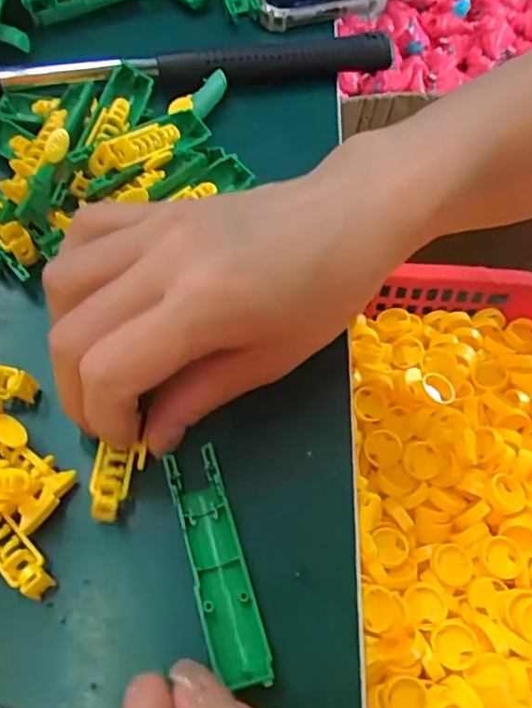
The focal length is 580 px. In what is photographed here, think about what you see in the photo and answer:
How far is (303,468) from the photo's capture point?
0.733ft

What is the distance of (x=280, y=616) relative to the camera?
0.20m

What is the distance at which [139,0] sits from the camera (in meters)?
0.34

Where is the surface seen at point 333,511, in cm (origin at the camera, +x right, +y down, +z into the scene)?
(2.5, 5.9, 22.1)

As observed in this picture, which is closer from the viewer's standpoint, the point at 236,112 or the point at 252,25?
the point at 236,112

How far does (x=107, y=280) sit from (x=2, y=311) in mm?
88

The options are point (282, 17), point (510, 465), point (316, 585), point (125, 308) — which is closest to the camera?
point (125, 308)

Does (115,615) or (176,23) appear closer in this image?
(115,615)

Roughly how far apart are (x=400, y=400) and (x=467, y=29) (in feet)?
3.40

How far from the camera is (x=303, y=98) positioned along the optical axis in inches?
12.63

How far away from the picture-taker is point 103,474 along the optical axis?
0.20 m

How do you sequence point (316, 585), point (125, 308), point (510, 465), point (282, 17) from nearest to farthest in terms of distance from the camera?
point (125, 308) → point (316, 585) → point (510, 465) → point (282, 17)

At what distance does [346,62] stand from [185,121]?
4.13 inches

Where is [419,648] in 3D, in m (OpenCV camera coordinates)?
(0.067, 0.130, 0.260)

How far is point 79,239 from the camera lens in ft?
0.63

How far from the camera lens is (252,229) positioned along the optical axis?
18.8 centimetres

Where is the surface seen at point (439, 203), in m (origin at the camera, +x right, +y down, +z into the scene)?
(0.062, -0.054, 0.215)

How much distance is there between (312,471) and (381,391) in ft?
0.38

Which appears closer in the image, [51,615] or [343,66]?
[51,615]

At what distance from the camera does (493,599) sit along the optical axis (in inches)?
11.10

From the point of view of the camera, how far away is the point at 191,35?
33.7 cm

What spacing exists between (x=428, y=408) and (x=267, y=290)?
17.4cm

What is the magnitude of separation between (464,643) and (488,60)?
106.7cm
